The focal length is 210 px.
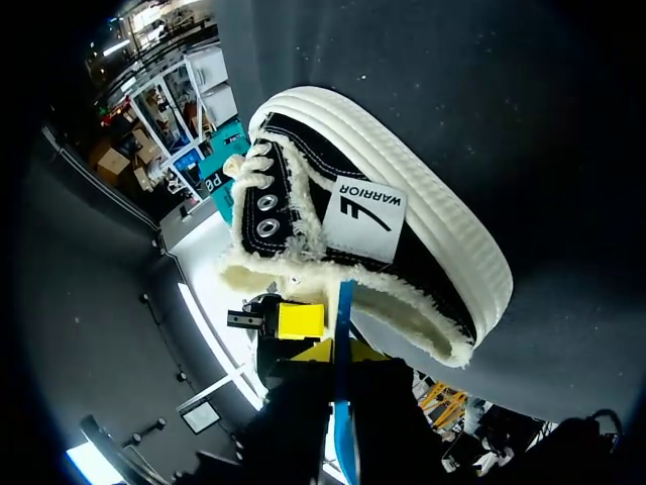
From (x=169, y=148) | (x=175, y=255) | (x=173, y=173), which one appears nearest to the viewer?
(x=169, y=148)

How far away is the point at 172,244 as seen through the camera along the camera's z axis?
95.16 inches

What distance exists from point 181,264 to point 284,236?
3.360 m

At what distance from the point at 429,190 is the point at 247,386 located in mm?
3119

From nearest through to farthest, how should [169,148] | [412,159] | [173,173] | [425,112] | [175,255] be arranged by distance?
[425,112] < [412,159] < [169,148] < [173,173] < [175,255]

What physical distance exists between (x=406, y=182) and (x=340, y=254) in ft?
0.159

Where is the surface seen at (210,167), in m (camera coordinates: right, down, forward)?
(-0.311, -0.222, 0.424)

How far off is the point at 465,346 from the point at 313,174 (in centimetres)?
12.1

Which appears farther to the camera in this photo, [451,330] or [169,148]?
[169,148]

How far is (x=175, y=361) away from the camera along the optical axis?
2.042 meters

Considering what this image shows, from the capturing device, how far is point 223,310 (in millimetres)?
2618

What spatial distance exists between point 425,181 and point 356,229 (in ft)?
0.148

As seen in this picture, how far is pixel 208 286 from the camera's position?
2612mm

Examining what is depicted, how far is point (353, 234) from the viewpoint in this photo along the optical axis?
0.094m

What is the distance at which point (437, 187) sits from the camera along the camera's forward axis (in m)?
0.096

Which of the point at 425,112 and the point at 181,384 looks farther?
the point at 181,384

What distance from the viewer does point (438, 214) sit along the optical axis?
3.57 inches

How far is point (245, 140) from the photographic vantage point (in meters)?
0.454

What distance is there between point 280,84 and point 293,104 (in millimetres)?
93

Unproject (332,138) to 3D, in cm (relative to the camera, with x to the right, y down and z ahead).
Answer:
(-0.2, -6.7, 10.7)

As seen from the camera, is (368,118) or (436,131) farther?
(368,118)

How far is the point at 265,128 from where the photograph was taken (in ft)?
0.425

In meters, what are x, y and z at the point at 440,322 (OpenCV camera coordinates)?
(0.047, 0.030, 0.084)
